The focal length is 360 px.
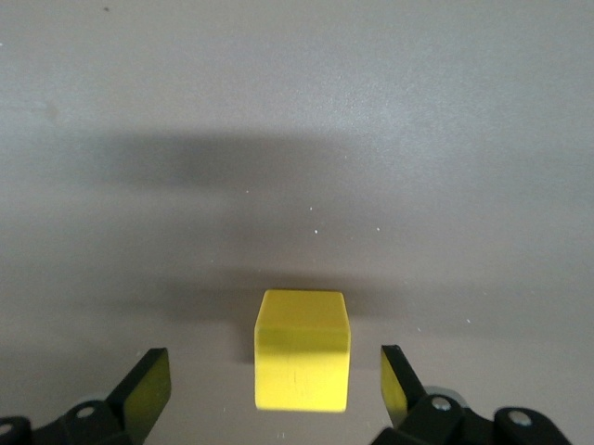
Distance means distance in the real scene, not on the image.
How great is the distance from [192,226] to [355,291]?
0.112 m

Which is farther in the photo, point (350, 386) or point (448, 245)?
point (350, 386)

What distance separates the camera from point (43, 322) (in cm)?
24.6

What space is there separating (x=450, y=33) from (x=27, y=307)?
1.042 ft

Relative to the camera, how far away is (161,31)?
200mm

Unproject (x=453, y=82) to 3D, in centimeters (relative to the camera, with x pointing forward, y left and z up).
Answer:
(20.1, -8.7, 8.0)

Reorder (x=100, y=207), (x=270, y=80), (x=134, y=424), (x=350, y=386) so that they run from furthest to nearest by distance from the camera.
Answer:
(x=350, y=386) → (x=100, y=207) → (x=270, y=80) → (x=134, y=424)

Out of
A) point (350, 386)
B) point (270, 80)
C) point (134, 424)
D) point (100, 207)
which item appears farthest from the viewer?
point (350, 386)

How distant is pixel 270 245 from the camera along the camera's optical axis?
22.7cm

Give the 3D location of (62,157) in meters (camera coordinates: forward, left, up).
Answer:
(0.219, 0.145, 0.041)

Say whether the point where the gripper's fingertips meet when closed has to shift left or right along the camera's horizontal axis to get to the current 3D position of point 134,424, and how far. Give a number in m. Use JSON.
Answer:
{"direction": "left", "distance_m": 0.044}

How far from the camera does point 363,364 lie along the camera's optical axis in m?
0.245

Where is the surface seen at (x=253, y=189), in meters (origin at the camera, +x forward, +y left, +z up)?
(0.219, 0.028, 0.021)

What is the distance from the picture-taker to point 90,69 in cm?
20.6

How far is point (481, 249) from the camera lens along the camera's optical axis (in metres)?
0.224

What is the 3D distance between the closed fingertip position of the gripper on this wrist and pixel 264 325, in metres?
0.028

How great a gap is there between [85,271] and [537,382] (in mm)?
315

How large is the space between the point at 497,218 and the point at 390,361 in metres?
0.133

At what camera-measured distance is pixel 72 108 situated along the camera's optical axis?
0.694ft

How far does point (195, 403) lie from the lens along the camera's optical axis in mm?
257

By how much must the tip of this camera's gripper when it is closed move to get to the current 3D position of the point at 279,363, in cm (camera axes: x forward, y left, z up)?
(2.8, 0.0, -1.5)

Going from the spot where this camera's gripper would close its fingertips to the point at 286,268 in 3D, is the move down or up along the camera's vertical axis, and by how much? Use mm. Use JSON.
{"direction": "up", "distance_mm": 31}

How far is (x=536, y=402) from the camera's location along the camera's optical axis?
0.813 feet

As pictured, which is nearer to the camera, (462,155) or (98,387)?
(462,155)

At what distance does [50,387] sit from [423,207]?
28.9cm

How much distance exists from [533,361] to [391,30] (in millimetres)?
231
